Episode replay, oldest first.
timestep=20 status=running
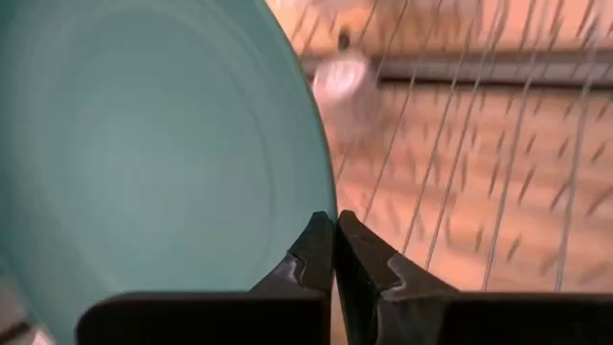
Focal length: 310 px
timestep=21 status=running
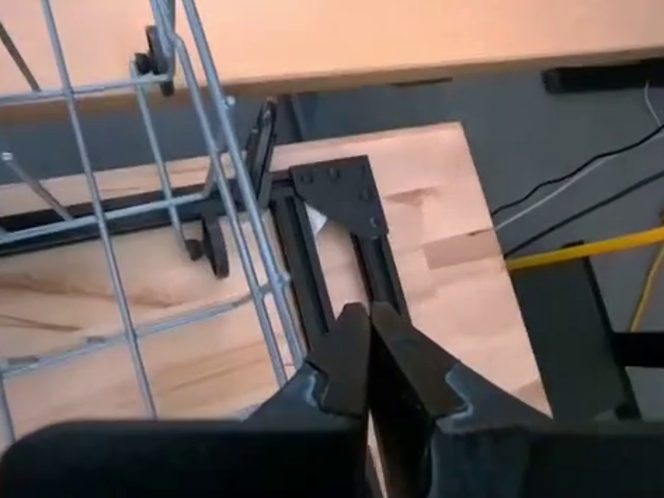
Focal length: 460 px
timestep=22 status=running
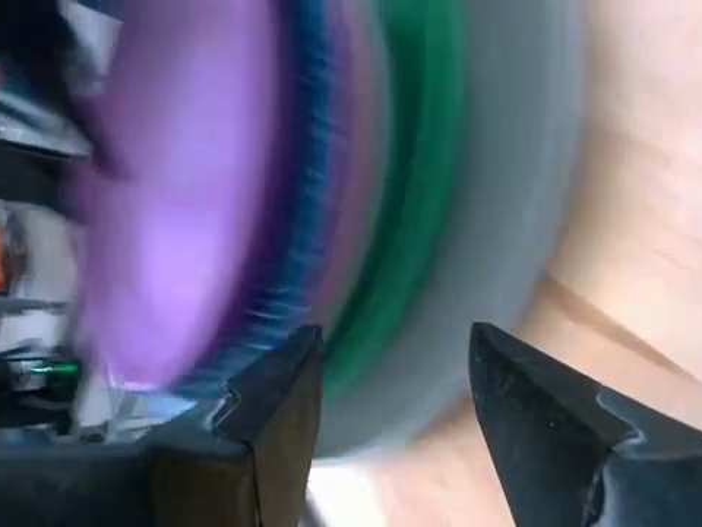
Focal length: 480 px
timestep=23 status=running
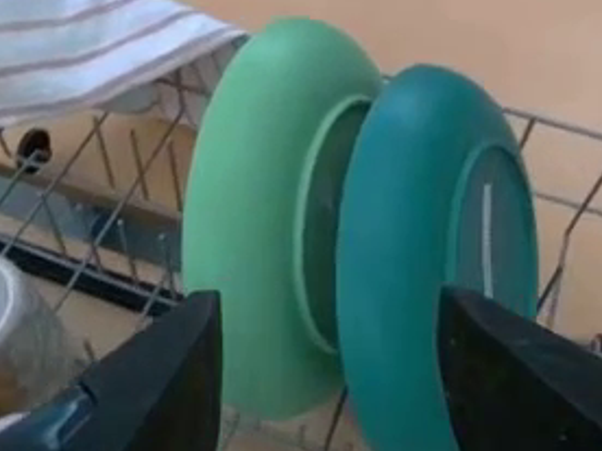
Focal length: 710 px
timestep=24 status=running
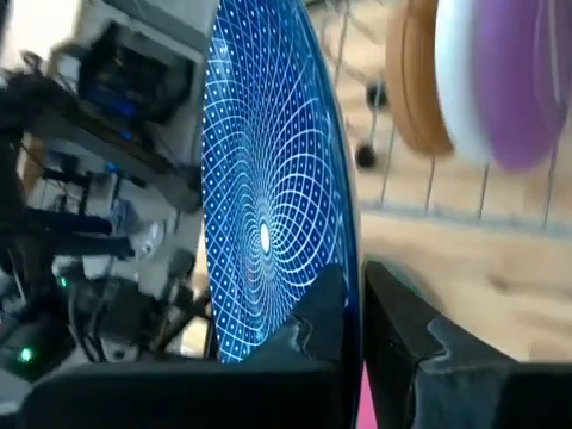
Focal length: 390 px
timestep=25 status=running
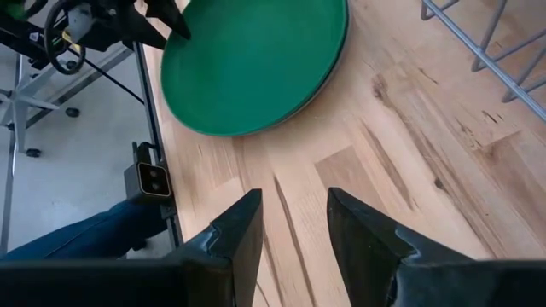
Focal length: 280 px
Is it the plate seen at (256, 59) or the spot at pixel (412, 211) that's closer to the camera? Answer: spot at pixel (412, 211)
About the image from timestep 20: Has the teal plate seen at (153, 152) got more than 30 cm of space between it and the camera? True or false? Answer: False
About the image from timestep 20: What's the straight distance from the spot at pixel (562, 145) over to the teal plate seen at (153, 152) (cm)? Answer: 51.5
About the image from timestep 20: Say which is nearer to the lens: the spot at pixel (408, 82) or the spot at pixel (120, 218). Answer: spot at pixel (120, 218)
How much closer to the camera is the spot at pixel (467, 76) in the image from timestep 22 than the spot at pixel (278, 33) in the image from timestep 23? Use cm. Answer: 23.9
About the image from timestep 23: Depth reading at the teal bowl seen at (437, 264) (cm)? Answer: 35.6
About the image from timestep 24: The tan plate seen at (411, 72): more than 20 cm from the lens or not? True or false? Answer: True
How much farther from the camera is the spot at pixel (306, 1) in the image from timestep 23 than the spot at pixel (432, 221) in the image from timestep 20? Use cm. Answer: 33.8
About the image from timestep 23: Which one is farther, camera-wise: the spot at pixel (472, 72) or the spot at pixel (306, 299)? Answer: spot at pixel (472, 72)
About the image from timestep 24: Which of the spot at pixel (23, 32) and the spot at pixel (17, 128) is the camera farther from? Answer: spot at pixel (23, 32)
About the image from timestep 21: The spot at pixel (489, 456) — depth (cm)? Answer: 4.6
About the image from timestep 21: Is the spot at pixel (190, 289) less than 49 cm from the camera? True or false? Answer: True
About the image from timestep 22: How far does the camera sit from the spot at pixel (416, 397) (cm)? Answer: 16.1
